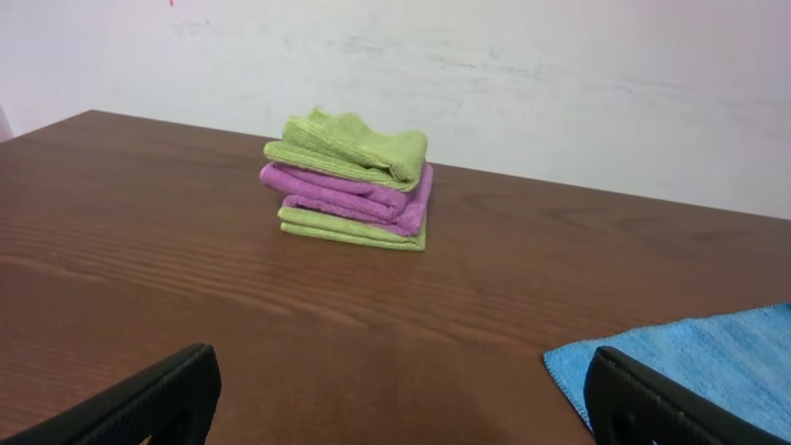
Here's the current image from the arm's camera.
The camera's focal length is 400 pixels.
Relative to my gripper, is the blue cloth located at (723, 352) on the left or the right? right
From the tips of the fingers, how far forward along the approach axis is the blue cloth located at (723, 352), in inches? 8
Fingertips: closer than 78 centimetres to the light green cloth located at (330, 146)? Yes.
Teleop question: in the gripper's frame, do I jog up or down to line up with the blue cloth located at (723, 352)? down
